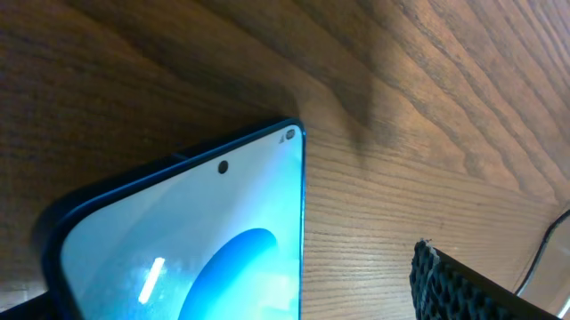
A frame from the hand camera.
The phone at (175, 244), left or right of the fingertips, and how much? Use a full sentence.
The lateral move that lines the hand up with the phone is 3.0 centimetres left.
If I want the jaws centered on the phone vertically in the wrist view, how far up or down do I go? Use a full sentence.
The up/down move of the end effector in its own frame that lines it up with the phone is 1.6 centimetres up.
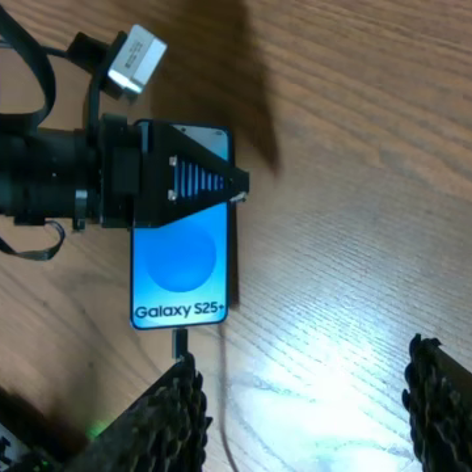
The phone, left or right of the fingertips, and how much? Use a full sentence.
The lateral move that lines the hand up with the phone is 8.3 centimetres left.
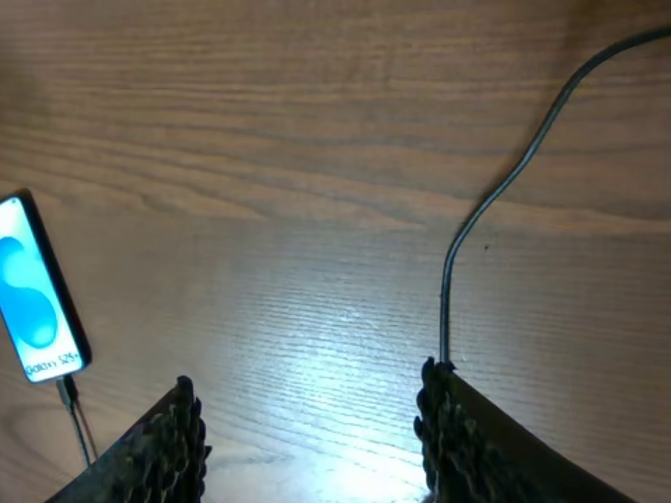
The phone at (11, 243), left or right of the fingertips, and how much? Use a full sentence.
The lateral move that lines the hand up with the phone is 24.3 centimetres left.
